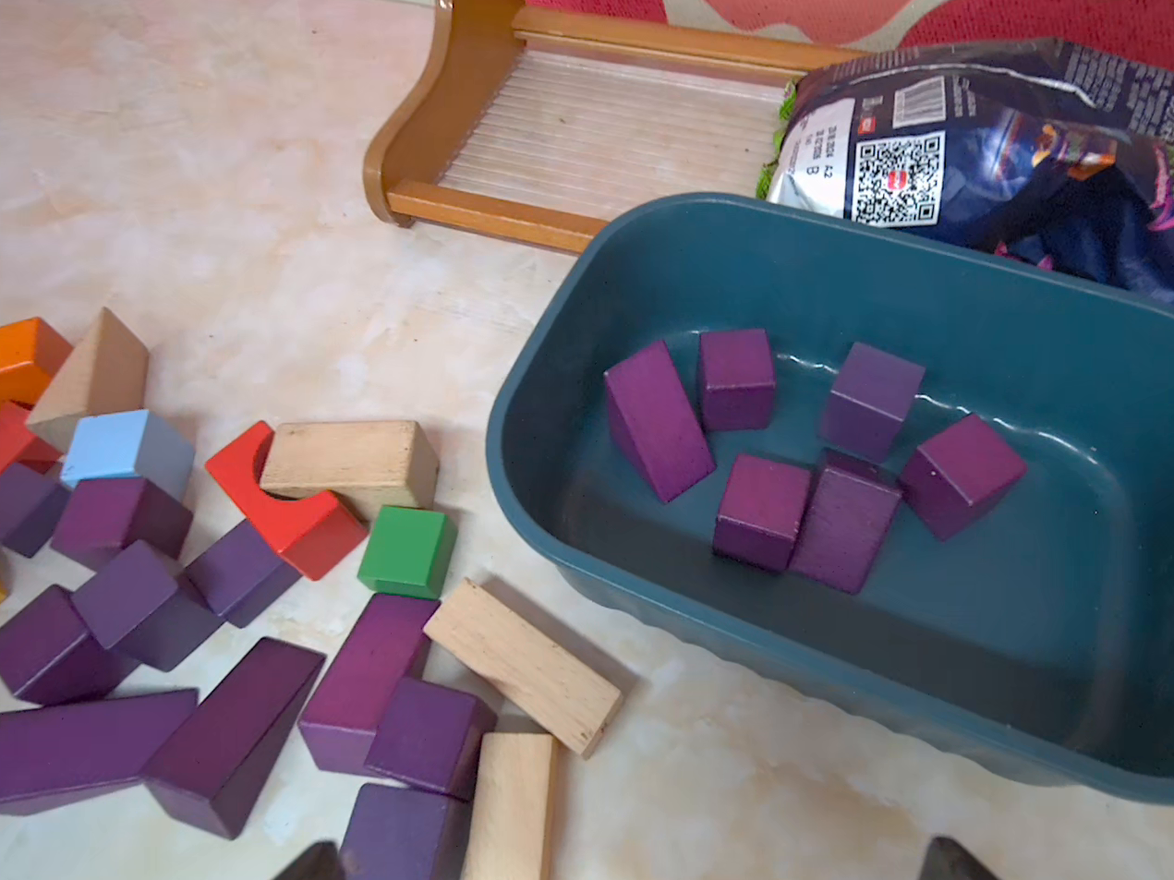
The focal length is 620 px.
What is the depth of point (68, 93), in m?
0.43
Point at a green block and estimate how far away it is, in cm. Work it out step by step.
Position in the image: (409, 549)
Opposite edges: (396, 593), (419, 510)
Apparent size = sqrt((419 - 396)^2 + (593 - 510)^2) = 86 px
Actual size ≈ 3.3 cm
Distance = focal length * actual size / apparent size = 620 * 3.3 / 86 = 23.8 cm
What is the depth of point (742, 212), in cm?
25.3
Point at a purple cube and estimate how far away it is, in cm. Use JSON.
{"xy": [963, 468], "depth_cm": 23.2}
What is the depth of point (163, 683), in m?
0.24
